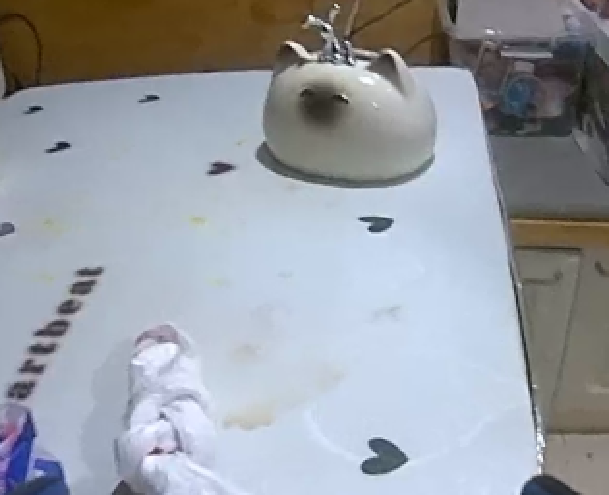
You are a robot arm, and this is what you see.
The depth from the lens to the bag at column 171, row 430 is 356 millimetres.
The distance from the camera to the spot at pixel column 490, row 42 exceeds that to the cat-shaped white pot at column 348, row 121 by 499 millimetres.
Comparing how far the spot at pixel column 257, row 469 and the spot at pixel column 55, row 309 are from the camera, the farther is the spot at pixel column 55, row 309.
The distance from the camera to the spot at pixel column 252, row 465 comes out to 394 millimetres.
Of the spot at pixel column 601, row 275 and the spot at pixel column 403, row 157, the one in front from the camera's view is the spot at pixel column 403, row 157.
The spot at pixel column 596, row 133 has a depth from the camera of 1105 millimetres.
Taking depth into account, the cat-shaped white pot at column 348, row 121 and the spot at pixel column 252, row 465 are 354 millimetres apart.
